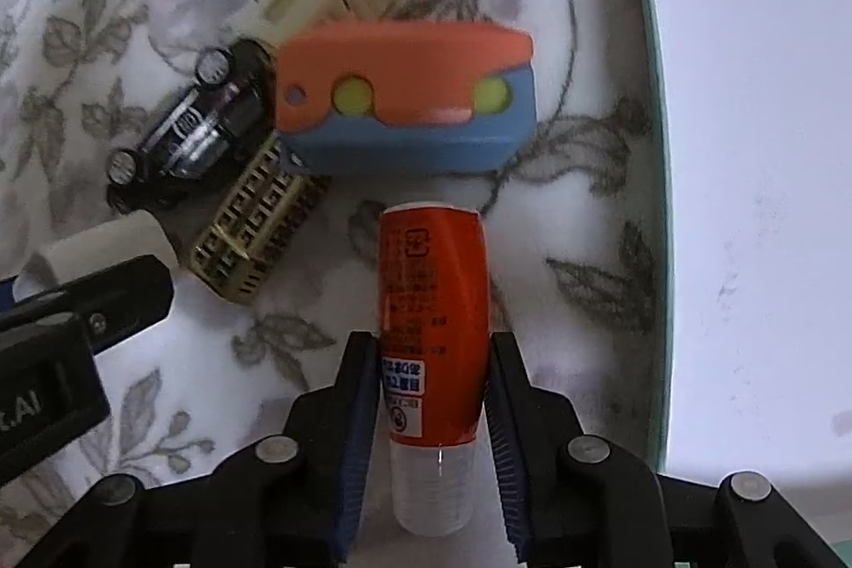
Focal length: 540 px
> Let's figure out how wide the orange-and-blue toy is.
1.6 inches
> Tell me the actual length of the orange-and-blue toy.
2.7 inches
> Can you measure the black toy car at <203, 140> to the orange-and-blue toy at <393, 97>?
2.5 inches
